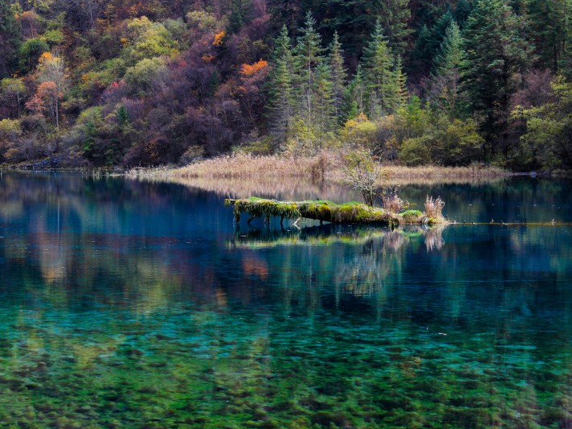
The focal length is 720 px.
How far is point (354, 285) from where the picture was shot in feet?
58.4

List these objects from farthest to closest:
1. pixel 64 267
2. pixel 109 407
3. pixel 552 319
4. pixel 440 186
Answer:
pixel 440 186 → pixel 64 267 → pixel 552 319 → pixel 109 407

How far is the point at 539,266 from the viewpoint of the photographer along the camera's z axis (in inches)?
802

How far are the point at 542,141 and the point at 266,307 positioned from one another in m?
50.0

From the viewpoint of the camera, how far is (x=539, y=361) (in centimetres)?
1155

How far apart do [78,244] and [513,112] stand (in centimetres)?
4650

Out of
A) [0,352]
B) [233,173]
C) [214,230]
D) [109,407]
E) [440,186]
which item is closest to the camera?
[109,407]

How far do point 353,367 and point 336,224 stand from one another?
19.8m

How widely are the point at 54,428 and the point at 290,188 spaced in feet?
129

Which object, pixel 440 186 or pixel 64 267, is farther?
pixel 440 186

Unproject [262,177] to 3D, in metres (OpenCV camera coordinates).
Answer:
(-1.97, -3.07, 60.54)

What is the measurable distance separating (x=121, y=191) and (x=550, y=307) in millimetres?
40670

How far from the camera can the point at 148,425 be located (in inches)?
351

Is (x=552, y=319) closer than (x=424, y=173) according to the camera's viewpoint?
Yes

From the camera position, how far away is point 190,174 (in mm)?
68652

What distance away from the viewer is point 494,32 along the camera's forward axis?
63.4 meters

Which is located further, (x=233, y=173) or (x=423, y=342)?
(x=233, y=173)

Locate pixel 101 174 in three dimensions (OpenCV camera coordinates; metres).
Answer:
(-20.25, -4.37, 79.09)

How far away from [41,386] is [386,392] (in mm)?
4902

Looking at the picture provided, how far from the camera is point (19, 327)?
13.6 m

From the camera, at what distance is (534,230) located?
2806 cm

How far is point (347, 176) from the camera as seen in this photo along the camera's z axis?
122ft

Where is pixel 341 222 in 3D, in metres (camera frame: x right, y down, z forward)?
(2.37, 0.34, 30.89)
